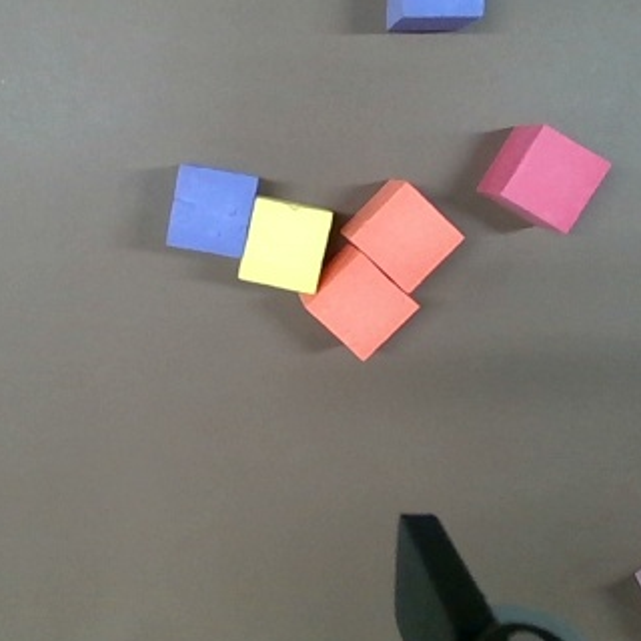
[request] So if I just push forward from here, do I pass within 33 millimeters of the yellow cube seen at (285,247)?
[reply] Nope.
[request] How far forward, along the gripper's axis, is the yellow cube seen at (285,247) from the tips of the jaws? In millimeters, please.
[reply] 422 millimeters.
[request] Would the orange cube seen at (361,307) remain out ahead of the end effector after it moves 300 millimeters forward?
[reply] Yep.
